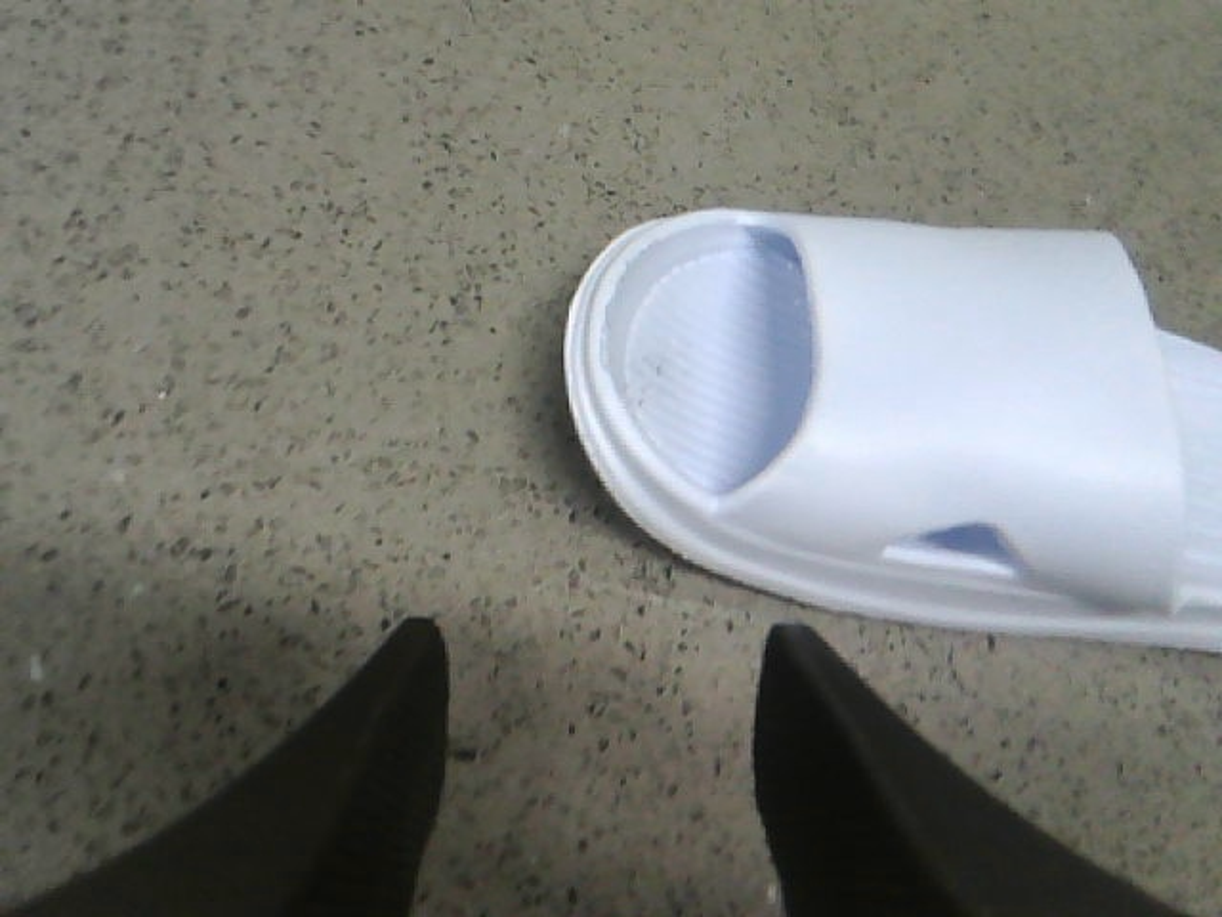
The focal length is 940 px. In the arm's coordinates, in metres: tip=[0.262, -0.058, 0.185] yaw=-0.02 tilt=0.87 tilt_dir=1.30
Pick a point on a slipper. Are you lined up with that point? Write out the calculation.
Slipper: at (902, 421)
Going straight down, the gripper lands at: (484, 765)
Offset right in the picture ≈ 0.072 m
Offset up in the picture ≈ 0.064 m
Picture right, in the arm's axes = (cos(yaw), sin(yaw)) = (cos(-0.02), sin(-0.02)) = (1.000, -0.020)
Picture up, in the arm's axes = (-sin(yaw), cos(yaw)) = (0.020, 1.000)
Move = offset right · picture right + offset up · picture up = 0.072 · (1.000, -0.020) + 0.064 · (0.020, 1.000) = (0.073, 0.063) m
New position = tip + move = (0.262, -0.058) + (0.073, 0.063) = (0.335, 0.005) m
Distance to move = √(0.073² + 0.063²) = 0.096 m
Lined up (within 0.02 m)? 0.096 ≥ 0.02, so no
